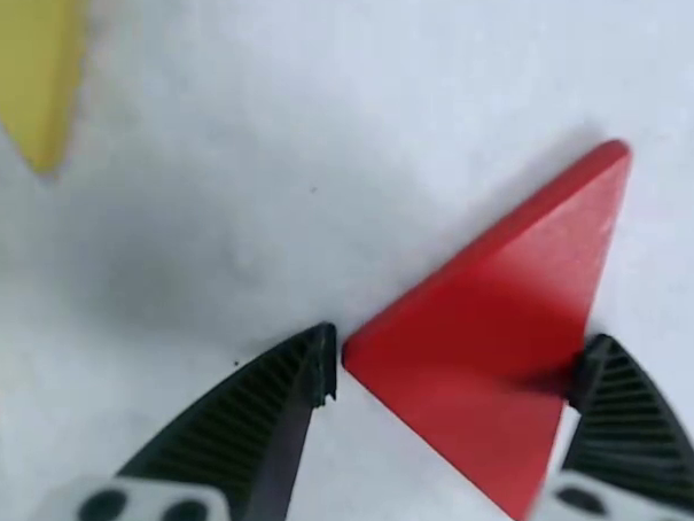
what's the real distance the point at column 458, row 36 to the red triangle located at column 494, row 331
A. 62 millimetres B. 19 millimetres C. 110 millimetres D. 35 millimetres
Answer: A. 62 millimetres
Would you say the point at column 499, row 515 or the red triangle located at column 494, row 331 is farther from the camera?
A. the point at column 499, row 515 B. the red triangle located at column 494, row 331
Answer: A. the point at column 499, row 515
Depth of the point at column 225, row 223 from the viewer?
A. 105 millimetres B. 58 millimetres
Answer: A. 105 millimetres
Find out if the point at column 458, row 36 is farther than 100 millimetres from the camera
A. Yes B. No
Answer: B. No
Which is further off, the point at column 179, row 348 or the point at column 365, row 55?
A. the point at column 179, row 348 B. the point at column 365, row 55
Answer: A. the point at column 179, row 348
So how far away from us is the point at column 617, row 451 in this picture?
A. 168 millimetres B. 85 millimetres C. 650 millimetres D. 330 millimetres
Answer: B. 85 millimetres
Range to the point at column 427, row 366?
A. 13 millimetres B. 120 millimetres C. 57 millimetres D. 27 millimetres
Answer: B. 120 millimetres
